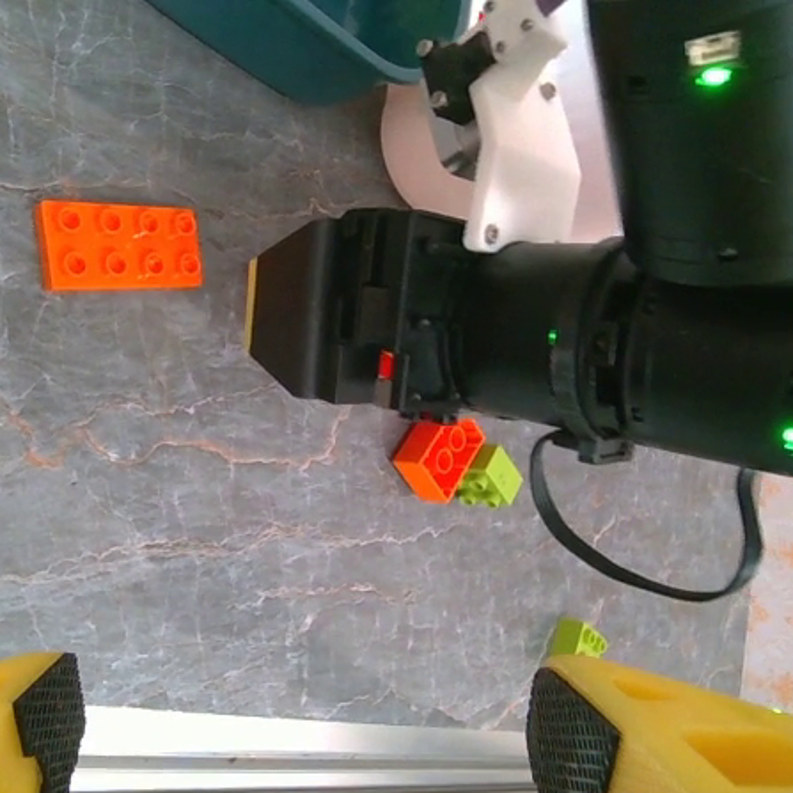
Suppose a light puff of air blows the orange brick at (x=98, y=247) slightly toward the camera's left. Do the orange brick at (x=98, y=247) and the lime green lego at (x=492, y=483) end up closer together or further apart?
further apart

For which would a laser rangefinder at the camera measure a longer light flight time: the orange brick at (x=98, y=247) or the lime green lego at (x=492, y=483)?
the lime green lego

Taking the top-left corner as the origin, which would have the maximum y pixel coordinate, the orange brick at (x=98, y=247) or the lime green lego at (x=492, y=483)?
the lime green lego

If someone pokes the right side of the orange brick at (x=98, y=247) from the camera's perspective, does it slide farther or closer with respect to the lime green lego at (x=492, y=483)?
farther

